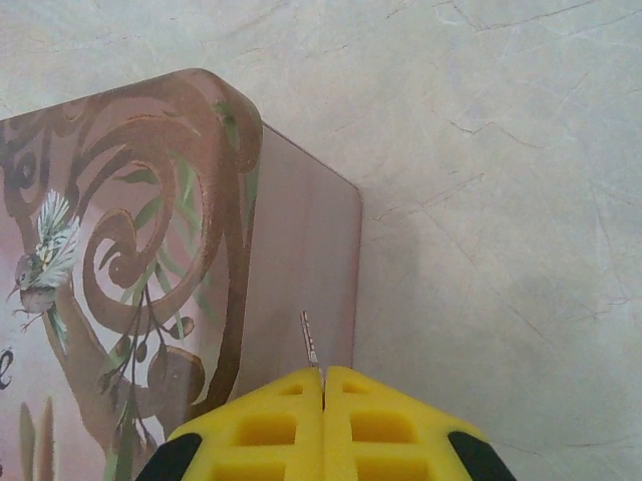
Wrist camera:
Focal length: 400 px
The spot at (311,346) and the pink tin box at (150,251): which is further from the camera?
The spot at (311,346).

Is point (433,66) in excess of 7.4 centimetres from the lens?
Yes.

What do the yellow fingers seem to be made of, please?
They seem to be made of plastic or a rubbery material.

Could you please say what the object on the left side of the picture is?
It is a decorated pink box with a bird and brown scrolls on it.

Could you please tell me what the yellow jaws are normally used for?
They are used for gripping and picking up objects.

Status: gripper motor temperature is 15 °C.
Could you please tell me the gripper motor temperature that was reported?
15 °C

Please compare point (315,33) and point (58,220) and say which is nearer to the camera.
Point (58,220).

